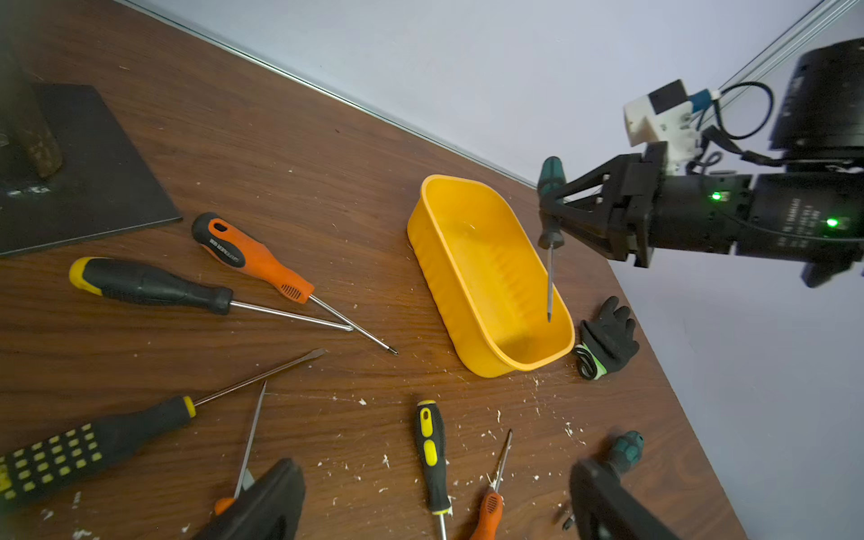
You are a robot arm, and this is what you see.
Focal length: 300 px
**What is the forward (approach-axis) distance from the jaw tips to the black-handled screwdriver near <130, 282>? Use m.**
0.121 m

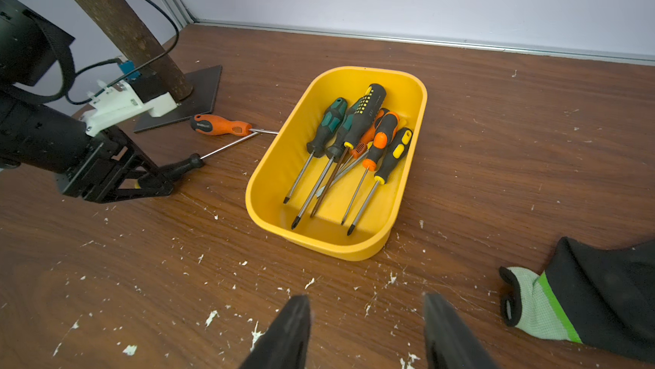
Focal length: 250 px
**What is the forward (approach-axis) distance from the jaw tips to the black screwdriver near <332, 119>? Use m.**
0.302 m

